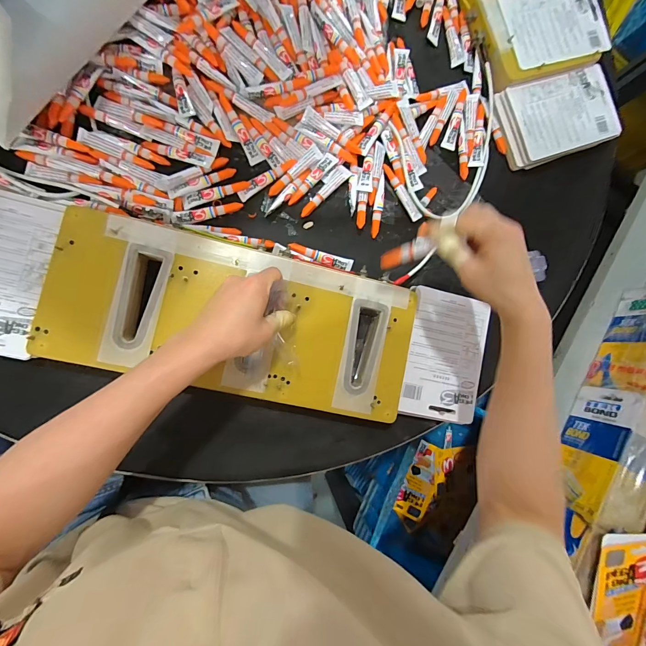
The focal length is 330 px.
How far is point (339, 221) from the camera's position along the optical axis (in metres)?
0.444

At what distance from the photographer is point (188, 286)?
371 mm

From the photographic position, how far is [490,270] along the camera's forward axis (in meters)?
0.297

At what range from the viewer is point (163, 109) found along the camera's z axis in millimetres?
398

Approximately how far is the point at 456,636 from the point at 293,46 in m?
0.595

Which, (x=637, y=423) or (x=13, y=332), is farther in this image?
(x=637, y=423)

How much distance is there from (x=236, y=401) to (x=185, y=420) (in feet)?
0.205

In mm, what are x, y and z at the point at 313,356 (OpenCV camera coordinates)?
(-12, 40, 393)

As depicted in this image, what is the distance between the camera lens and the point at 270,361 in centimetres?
38.1

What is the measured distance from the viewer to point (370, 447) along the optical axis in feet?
1.444

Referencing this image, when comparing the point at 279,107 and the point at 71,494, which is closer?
the point at 71,494

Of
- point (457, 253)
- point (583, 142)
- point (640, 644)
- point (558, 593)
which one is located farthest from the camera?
point (583, 142)

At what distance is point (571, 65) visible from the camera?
489 mm

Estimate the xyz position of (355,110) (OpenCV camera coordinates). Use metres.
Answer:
(0.043, -0.275, 0.431)

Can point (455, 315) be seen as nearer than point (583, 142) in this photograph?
Yes

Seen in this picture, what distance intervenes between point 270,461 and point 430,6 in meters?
0.675

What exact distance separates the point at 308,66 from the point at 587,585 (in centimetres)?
71.3

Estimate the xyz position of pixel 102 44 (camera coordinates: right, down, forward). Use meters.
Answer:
(-0.249, -0.314, 0.375)

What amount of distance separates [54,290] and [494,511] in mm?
495

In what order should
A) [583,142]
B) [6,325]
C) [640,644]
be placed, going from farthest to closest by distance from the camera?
[583,142] > [640,644] > [6,325]

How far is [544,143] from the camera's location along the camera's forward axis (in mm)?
485

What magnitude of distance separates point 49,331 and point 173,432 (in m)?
0.168

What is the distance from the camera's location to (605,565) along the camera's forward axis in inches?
14.75
